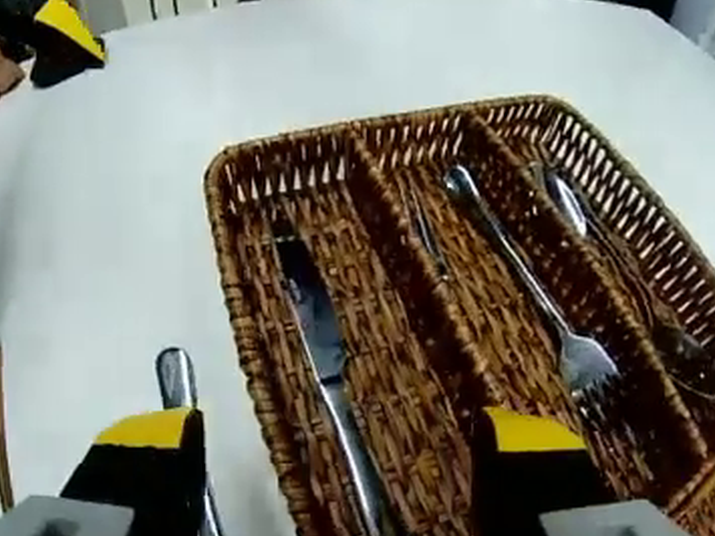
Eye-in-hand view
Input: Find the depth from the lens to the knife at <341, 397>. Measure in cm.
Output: Roughly 19.5 centimeters.
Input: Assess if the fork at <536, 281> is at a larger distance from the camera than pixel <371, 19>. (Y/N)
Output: N
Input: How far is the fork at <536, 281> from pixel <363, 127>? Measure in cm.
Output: 13.4 centimeters
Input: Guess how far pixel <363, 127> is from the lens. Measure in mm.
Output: Pixel <363, 127> sits about 238 millimeters away.
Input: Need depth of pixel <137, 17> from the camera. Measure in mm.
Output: Somewhere near 2095 millimeters.
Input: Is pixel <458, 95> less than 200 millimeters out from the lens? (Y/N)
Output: N
